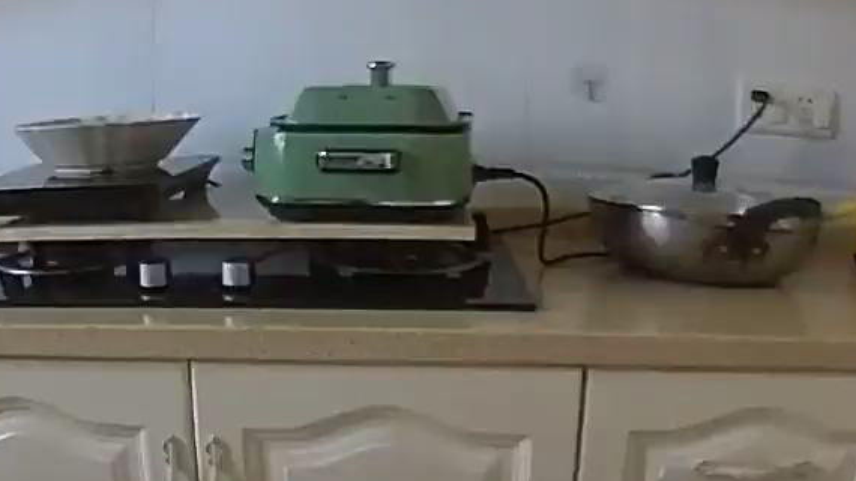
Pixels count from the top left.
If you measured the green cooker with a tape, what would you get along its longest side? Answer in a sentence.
A ruler laid along the green cooker would read about 0.238 m.
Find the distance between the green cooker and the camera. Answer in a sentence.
Seen from the camera, the green cooker lies at a depth of 0.942 m.
